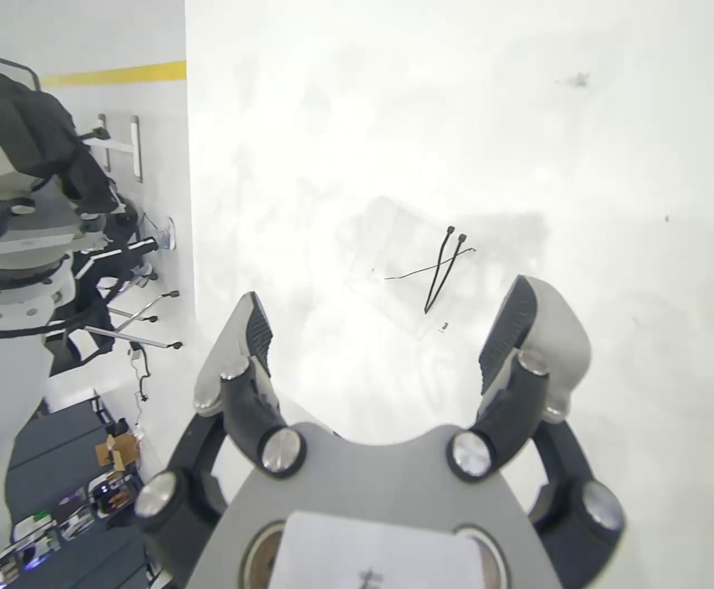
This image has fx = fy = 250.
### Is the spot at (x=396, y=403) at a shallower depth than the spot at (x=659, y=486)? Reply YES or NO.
NO.

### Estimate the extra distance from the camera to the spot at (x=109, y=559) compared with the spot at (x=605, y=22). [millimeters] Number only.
2023

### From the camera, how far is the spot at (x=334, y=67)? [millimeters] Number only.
262

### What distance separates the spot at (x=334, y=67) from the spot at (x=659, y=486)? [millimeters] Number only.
455

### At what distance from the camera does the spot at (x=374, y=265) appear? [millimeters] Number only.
269

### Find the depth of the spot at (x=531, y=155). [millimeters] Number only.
185

